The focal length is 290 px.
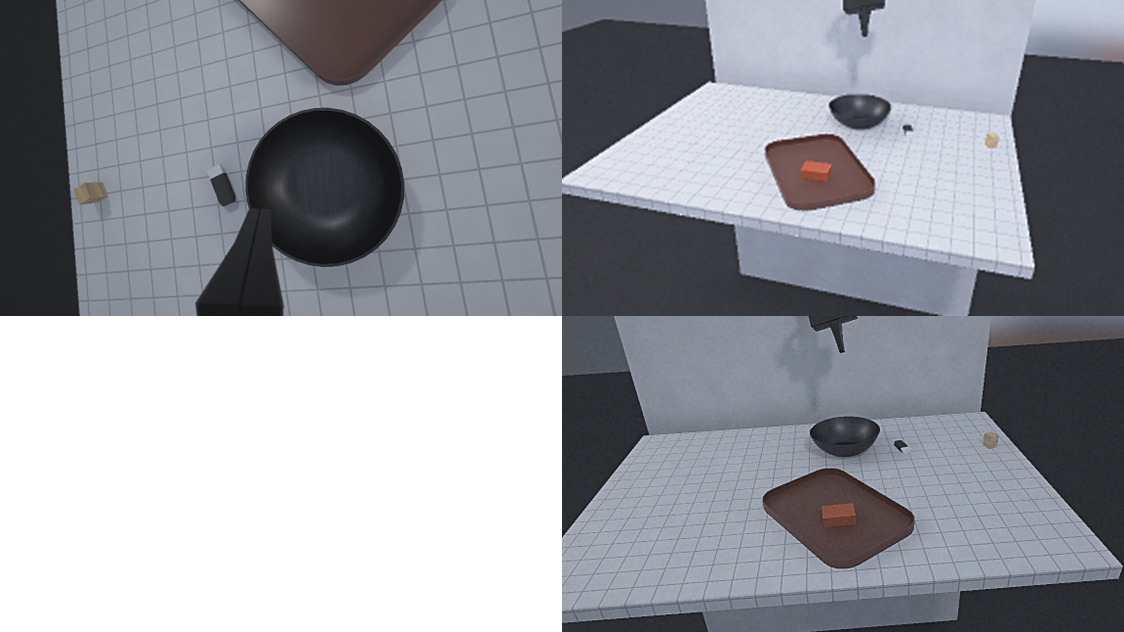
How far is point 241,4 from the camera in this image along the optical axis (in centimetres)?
40.7

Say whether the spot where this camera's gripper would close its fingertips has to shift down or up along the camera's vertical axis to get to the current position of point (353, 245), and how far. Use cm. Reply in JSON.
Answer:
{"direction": "down", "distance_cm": 6.6}

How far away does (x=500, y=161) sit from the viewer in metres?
0.315

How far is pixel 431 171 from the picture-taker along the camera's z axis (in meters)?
0.332

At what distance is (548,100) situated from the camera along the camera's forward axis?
0.307m

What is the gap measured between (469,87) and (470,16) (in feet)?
0.270

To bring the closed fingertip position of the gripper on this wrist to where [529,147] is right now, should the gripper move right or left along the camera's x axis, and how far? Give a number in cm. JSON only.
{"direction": "right", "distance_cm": 27.2}

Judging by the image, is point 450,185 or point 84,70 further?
point 84,70

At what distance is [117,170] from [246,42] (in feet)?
0.893

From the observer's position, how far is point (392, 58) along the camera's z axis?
0.350 m

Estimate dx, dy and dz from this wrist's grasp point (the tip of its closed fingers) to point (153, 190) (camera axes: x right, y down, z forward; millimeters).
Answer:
(-176, 18, 291)

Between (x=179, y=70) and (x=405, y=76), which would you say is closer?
(x=405, y=76)

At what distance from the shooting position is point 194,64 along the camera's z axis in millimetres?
421

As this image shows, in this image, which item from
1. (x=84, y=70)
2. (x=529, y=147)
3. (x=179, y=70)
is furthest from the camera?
(x=84, y=70)

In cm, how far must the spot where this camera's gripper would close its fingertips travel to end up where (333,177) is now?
23.2

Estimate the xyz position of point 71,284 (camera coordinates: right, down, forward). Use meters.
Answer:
(-1.153, 0.695, 1.603)

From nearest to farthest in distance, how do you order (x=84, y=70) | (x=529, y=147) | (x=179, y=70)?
(x=529, y=147) → (x=179, y=70) → (x=84, y=70)

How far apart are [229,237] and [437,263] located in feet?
0.826

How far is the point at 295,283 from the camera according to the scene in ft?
1.200

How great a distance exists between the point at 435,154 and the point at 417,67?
0.103 m

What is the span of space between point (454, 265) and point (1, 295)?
7.969ft

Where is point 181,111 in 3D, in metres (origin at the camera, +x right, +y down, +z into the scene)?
(-0.144, -0.067, 0.423)

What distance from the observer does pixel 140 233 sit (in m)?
0.430

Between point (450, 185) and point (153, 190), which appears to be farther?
point (153, 190)

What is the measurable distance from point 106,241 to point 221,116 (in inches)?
10.34

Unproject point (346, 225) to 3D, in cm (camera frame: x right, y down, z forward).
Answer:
(7.7, 7.9, 34.2)

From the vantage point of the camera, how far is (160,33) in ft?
1.441
